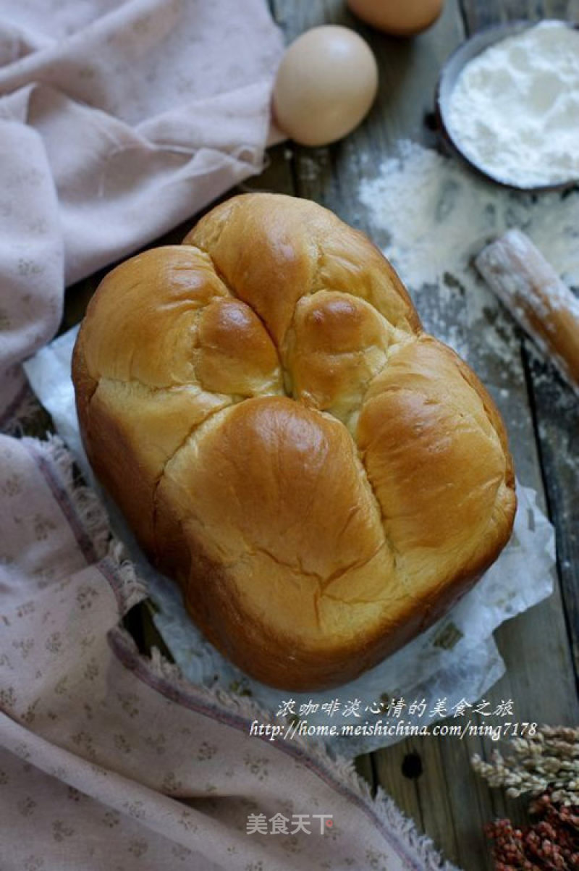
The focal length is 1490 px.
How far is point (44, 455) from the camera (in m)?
0.665
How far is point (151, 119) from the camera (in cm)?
70.5
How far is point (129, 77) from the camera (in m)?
0.715
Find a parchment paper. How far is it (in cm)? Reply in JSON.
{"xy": [404, 673], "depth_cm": 66.6}
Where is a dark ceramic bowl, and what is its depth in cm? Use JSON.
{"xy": [451, 82], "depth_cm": 71.0}
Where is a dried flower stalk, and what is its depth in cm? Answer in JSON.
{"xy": [537, 764], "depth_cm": 65.3}
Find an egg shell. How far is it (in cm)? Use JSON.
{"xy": [324, 85], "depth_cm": 68.4}
